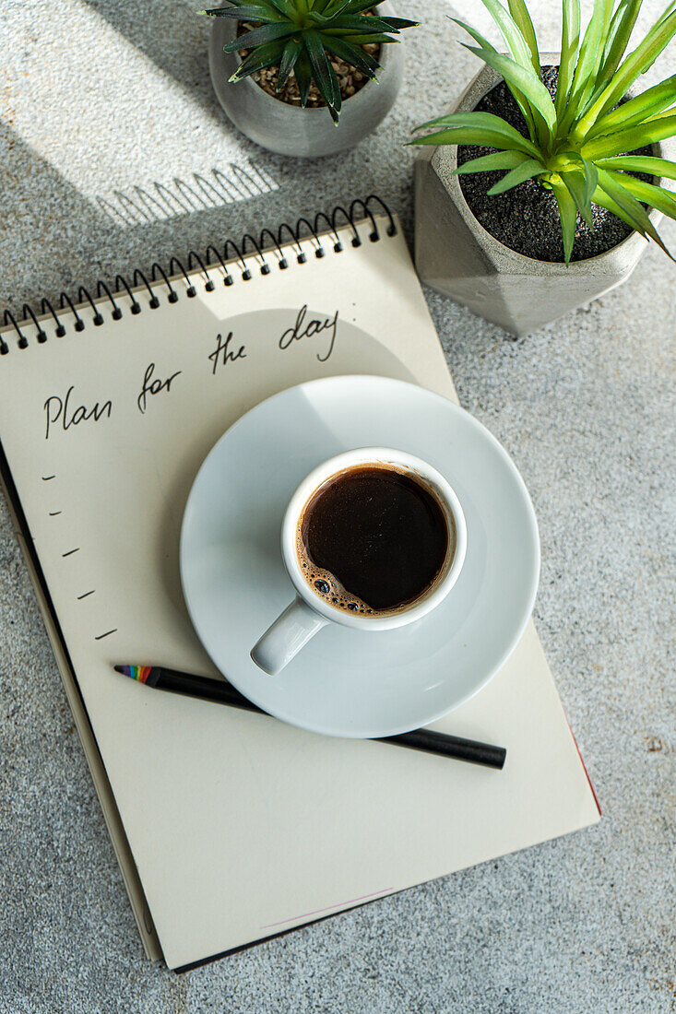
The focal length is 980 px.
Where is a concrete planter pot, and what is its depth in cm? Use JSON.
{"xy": [494, 262], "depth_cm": 31.4}
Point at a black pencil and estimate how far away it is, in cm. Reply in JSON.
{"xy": [240, 701], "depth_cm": 34.8}
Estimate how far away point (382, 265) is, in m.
0.368
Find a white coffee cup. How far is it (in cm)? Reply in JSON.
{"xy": [318, 606], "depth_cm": 29.7}
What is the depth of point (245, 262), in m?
0.365
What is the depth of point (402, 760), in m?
0.354
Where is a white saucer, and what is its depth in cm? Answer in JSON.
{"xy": [342, 653], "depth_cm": 33.1}
